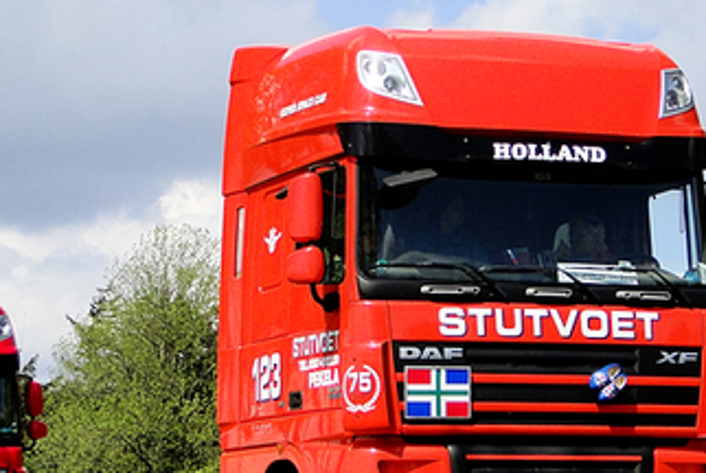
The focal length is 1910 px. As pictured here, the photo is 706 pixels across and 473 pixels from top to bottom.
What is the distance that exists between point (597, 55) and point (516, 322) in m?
2.32

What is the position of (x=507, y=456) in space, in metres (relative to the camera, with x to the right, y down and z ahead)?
(1.07, 1.52, 13.14)

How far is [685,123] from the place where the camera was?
13.9 meters

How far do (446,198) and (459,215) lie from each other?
15 centimetres

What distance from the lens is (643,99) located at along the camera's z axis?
13.9m

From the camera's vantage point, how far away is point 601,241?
13.4m

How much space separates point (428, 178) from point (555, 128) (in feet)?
3.47

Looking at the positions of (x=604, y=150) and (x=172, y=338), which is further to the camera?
(x=172, y=338)

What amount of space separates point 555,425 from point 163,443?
125ft

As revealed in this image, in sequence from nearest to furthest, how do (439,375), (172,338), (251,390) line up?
(439,375), (251,390), (172,338)

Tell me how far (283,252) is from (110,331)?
37.7 m

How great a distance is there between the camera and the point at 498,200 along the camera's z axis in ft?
43.8

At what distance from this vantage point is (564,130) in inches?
537

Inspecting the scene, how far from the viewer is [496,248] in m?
13.2

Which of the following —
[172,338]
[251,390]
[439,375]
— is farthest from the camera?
[172,338]

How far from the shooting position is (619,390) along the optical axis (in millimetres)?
13119

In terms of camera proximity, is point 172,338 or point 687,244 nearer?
point 687,244

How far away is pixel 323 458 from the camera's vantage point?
13.6 m

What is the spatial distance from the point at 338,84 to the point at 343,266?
4.60 feet

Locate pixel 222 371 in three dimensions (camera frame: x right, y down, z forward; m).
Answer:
(-1.09, 1.13, 16.01)

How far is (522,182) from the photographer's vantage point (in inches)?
528

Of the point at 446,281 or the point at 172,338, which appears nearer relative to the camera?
the point at 446,281

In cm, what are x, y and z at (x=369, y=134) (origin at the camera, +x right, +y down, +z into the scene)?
(12, -71, 1331)
